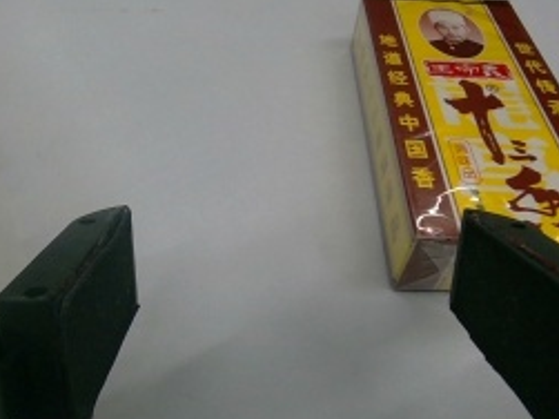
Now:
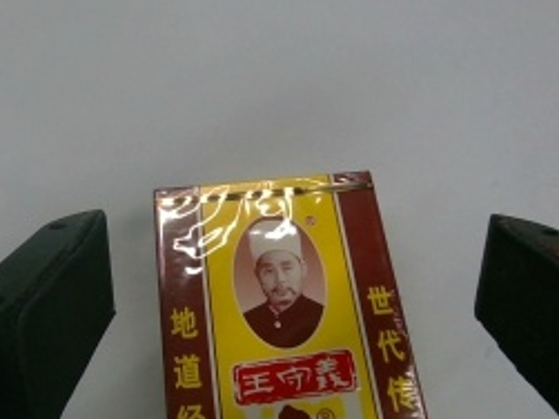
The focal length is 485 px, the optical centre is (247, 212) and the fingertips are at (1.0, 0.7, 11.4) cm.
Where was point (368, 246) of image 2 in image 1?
[512, 26]
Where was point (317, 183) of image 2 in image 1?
[472, 0]
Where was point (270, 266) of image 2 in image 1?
[444, 26]
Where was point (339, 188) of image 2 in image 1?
[487, 2]
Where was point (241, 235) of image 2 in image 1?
[422, 13]
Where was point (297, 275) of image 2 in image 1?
[463, 31]
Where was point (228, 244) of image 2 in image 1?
[414, 15]
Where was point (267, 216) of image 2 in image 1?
[439, 8]
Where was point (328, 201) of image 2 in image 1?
[480, 7]
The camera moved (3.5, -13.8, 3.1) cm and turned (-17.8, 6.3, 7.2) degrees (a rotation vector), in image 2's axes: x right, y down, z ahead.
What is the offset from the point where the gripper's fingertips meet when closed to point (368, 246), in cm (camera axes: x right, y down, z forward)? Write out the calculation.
In image 1: (512, 26)
Lens distortion: small
Without the rotation = (512, 26) rotated by (17.8, -6.3, -7.2) degrees = (453, -196)
Disparity in y = -196 - 246 = -442 px
Pixels from centre = -196 - 212 = -408 px
Depth = (focal length * move down - pixels from centre * move ahead) / disparity = (485 * (-13.8) - (-408) * 3.1) / (-442) = (-6693 - (-1264.8)) / (-442) = -5428.2 / (-442) = 12.3 cm
Right of the camera = (x - centre x) * depth / focal length = (368 - 247) * 12.3 / 485 = 3.1 cm
Down from the camera = (y - centre y) * depth / focal length = (246 - 212) * 12.3 / 485 = 0.9 cm
Offset = (right, down, depth) - fingertips = (3.1, 0.9, 12.3) - (1.0, 0.7, 11.4) = (2.1, 0.2, 0.9) cm
If I closed now, would that point be between the fingertips? maybe
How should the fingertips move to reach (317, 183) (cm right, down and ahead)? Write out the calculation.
In image 1: (472, 0)
Lens distortion: small
Without the rotation = (472, 0) rotated by (17.8, -6.3, -7.2) degrees = (409, -230)
Disparity in y = -230 - 183 = -413 px
Pixels from centre = -230 - 212 = -442 px
Depth = (focal length * move down - pixels from centre * move ahead) / disparity = (485 * (-13.8) - (-442) * 3.1) / (-413) = (-6693 - (-1370.2)) / (-413) = -5322.8 / (-413) = 12.9 cm
Right of the camera = (x - centre x) * depth / focal length = (317 - 247) * 12.9 / 485 = 1.9 cm
Down from the camera = (y - centre y) * depth / focal length = (183 - 212) * 12.9 / 485 = -0.8 cm
Offset = (right, down, depth) - fingertips = (1.9, -0.8, 12.9) - (1.0, 0.7, 11.4) = (0.9, -1.5, 1.5) cm
If I closed now, would that point be between the fingertips? no
